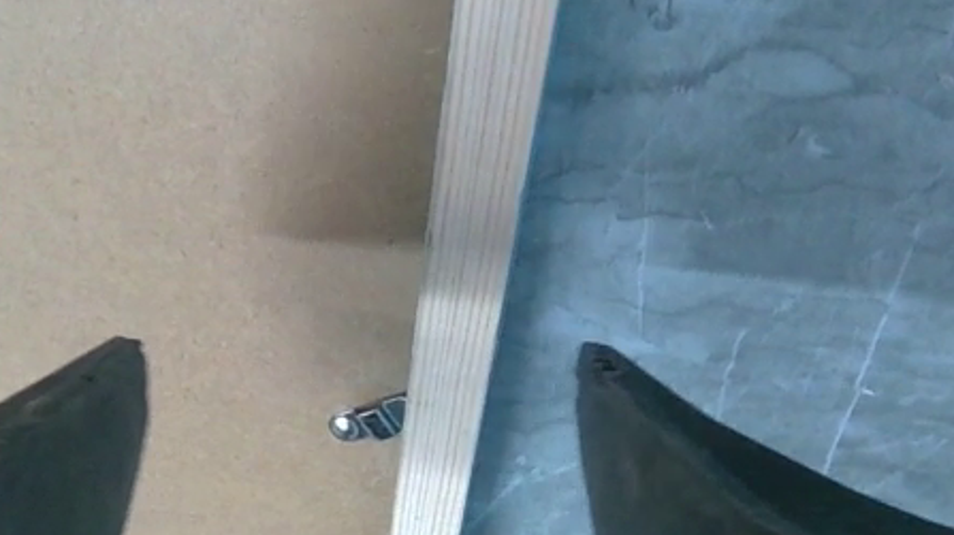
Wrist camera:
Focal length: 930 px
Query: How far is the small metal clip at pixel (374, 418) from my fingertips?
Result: 5.4 cm
